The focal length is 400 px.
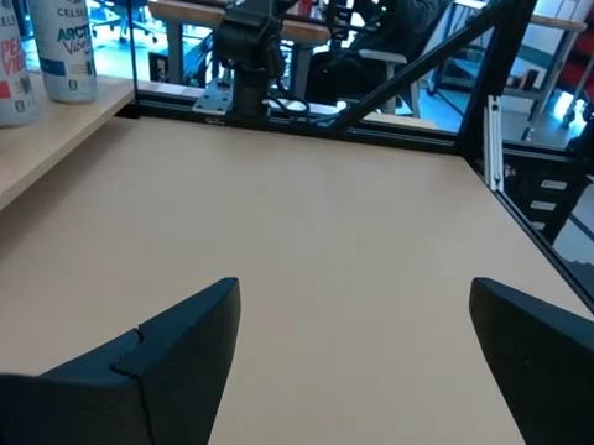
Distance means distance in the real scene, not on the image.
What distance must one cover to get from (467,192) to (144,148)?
0.428 m

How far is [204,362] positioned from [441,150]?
635 millimetres

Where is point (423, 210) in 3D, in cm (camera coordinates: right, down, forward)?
(15.3, -1.4, 47.5)

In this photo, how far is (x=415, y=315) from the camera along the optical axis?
1.063ft

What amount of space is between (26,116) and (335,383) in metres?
0.398

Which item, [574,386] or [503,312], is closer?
[574,386]

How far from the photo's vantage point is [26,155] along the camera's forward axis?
373 millimetres

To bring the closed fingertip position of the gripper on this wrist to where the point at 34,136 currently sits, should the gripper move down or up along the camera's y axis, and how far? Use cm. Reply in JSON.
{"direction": "up", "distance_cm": 10.5}

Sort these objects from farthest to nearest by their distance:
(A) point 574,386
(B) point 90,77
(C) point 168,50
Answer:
(C) point 168,50 → (B) point 90,77 → (A) point 574,386

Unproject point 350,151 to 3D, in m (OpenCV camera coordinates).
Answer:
(0.082, -0.107, 0.601)

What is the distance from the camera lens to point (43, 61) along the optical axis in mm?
459

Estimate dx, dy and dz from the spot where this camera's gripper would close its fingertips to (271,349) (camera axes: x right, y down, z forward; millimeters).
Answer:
(-34, 68, 172)

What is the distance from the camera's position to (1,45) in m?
0.372

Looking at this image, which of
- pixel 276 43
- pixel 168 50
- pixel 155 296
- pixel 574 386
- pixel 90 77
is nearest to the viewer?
pixel 574 386

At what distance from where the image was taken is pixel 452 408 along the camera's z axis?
0.255m

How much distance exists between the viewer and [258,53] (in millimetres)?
566

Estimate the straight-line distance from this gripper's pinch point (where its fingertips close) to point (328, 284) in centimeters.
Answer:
23.9

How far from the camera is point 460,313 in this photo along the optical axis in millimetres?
333

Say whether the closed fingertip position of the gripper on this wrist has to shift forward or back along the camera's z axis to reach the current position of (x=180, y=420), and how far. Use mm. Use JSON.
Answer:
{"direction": "back", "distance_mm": 36}

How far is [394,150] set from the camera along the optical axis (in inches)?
24.62

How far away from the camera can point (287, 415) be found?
0.787 ft

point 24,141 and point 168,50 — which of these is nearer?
point 24,141

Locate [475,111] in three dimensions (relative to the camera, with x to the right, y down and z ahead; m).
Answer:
(0.285, -0.176, 0.623)

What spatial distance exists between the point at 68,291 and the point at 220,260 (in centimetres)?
11.6

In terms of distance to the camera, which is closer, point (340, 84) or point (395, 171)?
point (395, 171)

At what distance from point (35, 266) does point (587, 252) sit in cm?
256.2
